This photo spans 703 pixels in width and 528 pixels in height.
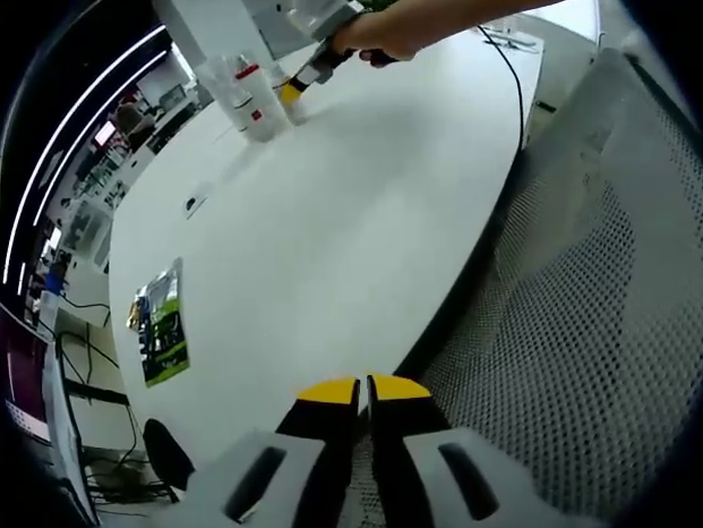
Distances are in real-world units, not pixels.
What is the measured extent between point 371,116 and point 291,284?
0.263 meters

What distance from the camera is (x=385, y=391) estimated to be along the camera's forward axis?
8.8 cm

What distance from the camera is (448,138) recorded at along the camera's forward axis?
0.239 m

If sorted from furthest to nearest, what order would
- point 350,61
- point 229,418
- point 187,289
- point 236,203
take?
point 350,61
point 236,203
point 187,289
point 229,418

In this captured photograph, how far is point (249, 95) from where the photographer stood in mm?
277

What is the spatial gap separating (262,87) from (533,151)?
1.308 ft

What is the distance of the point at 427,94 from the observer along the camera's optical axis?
30.0cm

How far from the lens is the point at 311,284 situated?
0.199 metres

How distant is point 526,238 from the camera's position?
16.0 cm

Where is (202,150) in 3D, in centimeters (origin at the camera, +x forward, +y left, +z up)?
(44.8, 36.2, 27.6)

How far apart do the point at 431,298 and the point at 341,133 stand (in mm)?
252

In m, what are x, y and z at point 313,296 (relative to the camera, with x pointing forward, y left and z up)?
(0.194, 0.032, -0.027)

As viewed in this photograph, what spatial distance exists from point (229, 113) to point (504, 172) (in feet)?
1.326

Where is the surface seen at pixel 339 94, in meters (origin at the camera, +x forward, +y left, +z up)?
(0.368, 0.024, 0.318)

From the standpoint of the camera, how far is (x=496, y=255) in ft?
0.584

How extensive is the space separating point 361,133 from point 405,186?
121 mm

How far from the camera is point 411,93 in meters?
0.311

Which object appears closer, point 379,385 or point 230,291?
point 379,385

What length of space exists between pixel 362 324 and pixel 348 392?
0.082 meters

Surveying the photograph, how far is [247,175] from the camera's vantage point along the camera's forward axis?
0.311 meters

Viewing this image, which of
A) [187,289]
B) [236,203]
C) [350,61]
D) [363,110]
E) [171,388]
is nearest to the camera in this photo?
[171,388]

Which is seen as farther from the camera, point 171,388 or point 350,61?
point 350,61

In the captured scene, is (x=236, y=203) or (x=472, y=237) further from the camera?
(x=236, y=203)
